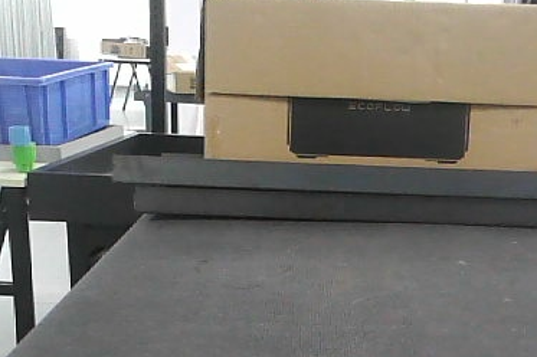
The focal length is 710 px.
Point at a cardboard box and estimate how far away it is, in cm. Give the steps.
Position in the image: (318, 81)
Edges: (375, 162), (381, 1)
Span in the image = √((381 − 375)² + (162 − 1)²) = 161 px
True span ≈ 20.6 cm
Distance from the camera = focal length × true span / span in the image = 710 × 20.6 / 161 = 90.8 cm
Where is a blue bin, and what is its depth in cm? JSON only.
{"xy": [56, 95], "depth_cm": 151.2}
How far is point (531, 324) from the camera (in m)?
0.637
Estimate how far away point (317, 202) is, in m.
0.946
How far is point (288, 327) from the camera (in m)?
0.614
